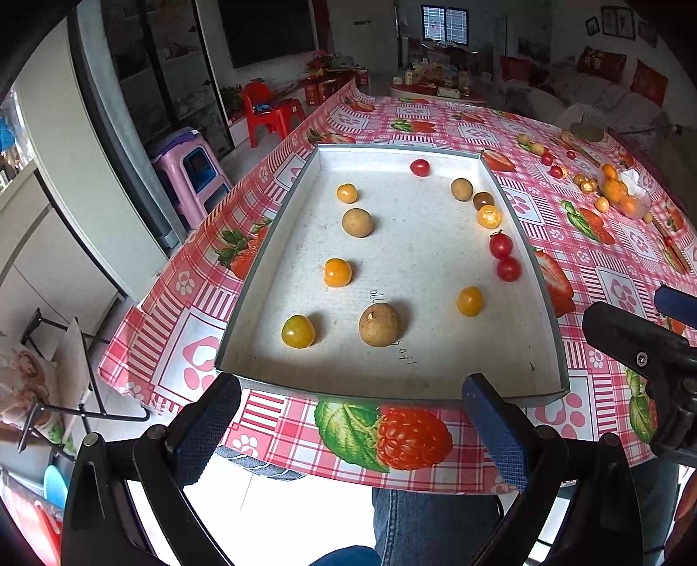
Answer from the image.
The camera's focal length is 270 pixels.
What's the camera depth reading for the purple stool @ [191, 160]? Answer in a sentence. The z-distance from the camera to the purple stool @ [191, 160] is 113.9cm.
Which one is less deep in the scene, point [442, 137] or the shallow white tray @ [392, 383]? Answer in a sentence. Weighing point [442, 137] against the shallow white tray @ [392, 383] for camera distance, the nearer is the shallow white tray @ [392, 383].
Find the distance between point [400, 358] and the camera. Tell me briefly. Looking through the camera, point [400, 358] is about 16.7cm away.
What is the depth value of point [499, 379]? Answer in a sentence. Relative to the camera, point [499, 379] sits at a depth of 15.2cm.
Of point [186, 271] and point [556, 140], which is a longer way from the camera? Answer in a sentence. Comparing how far point [186, 271] and point [556, 140] are from the camera, the farther is point [556, 140].
